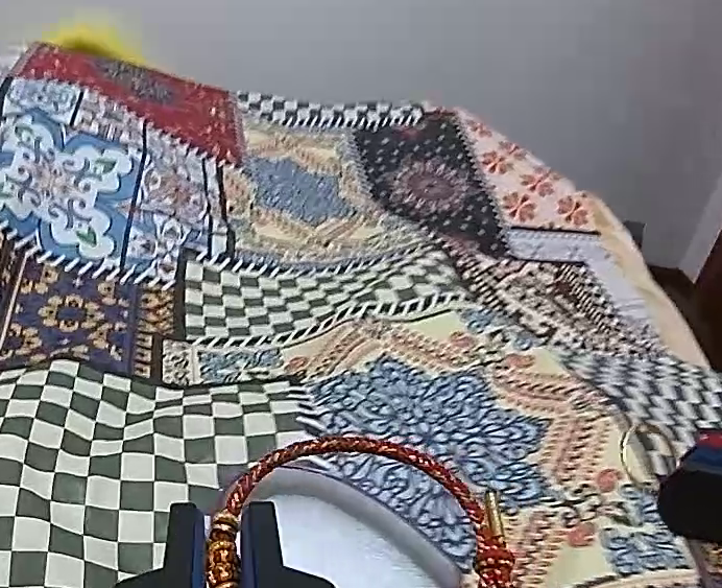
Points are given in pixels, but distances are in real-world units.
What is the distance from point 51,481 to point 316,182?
1.608 feet

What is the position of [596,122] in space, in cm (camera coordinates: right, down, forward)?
(68.9, -49.3, 171.7)

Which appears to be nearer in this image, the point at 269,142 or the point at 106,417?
the point at 106,417

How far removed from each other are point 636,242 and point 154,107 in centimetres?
142.6

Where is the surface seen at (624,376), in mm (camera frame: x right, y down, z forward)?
(176, 49, 396)

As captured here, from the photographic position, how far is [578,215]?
727mm

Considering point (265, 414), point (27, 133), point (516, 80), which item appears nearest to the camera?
point (265, 414)

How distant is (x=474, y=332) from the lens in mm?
401

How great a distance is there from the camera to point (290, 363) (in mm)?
371

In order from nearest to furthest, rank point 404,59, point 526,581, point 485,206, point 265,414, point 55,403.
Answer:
point 526,581 → point 55,403 → point 265,414 → point 485,206 → point 404,59

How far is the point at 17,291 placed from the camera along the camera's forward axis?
0.37 metres

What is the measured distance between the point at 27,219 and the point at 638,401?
1.363ft

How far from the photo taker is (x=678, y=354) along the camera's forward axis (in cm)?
59.6

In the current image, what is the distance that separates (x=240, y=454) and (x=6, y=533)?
0.371 ft

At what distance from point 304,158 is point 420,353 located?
1.263 feet

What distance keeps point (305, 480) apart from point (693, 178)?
2.14 m

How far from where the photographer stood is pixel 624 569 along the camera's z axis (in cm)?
24.0

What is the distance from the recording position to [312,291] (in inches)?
18.52

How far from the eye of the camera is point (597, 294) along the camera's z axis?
0.64 metres

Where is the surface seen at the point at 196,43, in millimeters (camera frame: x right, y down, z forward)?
(-326, -540, 1261)

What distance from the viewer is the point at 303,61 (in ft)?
4.48

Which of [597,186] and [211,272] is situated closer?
[211,272]

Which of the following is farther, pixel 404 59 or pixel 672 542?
pixel 404 59
